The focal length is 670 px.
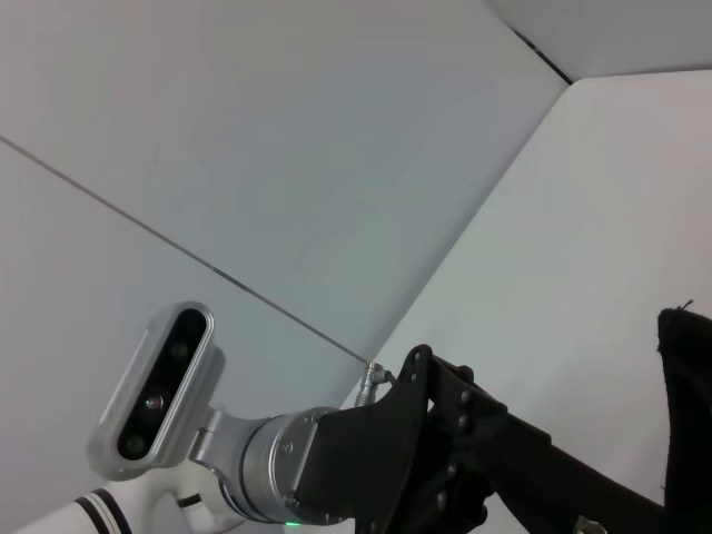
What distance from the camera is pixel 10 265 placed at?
0.643m

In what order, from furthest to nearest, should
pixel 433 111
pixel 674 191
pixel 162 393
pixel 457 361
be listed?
pixel 433 111
pixel 457 361
pixel 674 191
pixel 162 393

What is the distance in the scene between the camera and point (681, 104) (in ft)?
1.946

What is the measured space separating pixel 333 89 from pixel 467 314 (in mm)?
276

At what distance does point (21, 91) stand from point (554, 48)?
54.9cm

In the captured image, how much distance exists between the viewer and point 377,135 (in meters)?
0.744

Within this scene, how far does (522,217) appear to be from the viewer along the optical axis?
27.47 inches

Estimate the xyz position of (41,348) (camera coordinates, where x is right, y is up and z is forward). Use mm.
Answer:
(-316, -79, 667)

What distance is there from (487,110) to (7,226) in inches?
20.44

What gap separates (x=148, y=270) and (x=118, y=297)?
39mm

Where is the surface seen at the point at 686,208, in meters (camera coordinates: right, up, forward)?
(0.244, 0.045, 0.514)

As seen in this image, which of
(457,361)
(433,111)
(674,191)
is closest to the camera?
(674,191)

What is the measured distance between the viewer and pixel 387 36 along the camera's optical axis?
0.726 metres

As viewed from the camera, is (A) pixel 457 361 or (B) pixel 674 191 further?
(A) pixel 457 361

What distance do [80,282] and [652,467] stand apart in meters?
0.531

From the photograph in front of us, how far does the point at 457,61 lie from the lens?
758mm

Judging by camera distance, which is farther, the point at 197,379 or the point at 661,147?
the point at 661,147

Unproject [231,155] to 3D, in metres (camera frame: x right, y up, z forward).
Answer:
(-0.135, 0.117, 0.693)

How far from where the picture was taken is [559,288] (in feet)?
1.915

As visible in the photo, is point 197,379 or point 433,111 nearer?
point 197,379

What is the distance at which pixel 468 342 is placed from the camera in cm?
64.8

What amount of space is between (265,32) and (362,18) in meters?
0.105

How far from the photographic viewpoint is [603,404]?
1.550 ft
